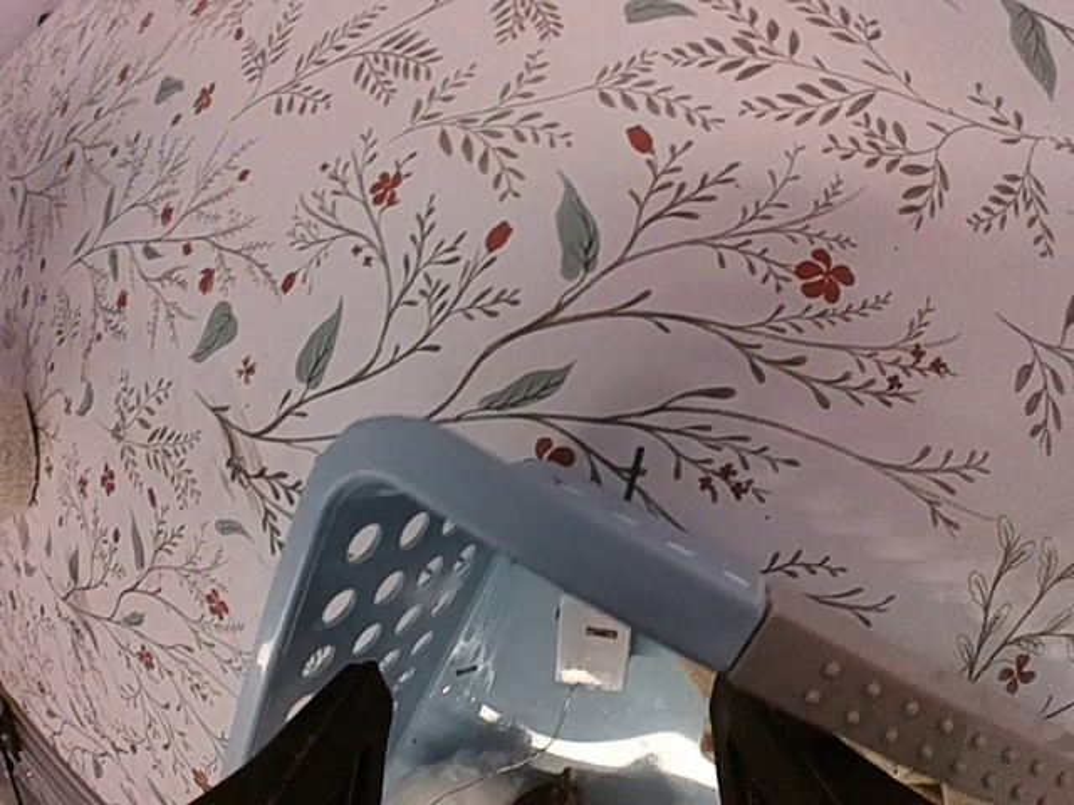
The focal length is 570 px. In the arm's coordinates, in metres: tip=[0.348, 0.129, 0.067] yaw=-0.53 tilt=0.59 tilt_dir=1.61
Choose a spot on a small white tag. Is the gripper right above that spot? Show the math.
Small white tag: at (591, 641)
Going straight down, the gripper lands at: (620, 598)
Gap right in the picture ≈ -0.007 m
Gap up in the picture ≈ -0.011 m
Picture right, in the arm's axes = (cos(yaw), sin(yaw)) = (cos(-0.53), sin(-0.53)) = (0.863, -0.506)
Picture up, in the arm's axes = (-sin(yaw), cos(yaw)) = (0.506, 0.863)
Move = gap right × picture right + gap up × picture up = -0.007 × (0.863, -0.506) + (-0.011) × (0.506, 0.863) = (-0.012, -0.006) m
Goal = tip + move = (0.348, 0.129) + (-0.012, -0.006) = (0.336, 0.123) m
Length of the move = √((-0.012)² + (-0.006)²) = 0.013 m
Lined up (within 0.02 m)? 0.013 < 0.02, so yes
